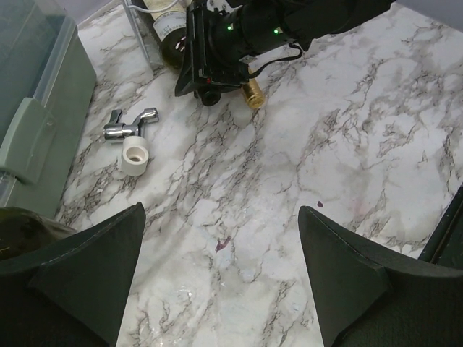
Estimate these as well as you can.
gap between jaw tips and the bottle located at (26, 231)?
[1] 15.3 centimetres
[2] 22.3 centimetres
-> 1
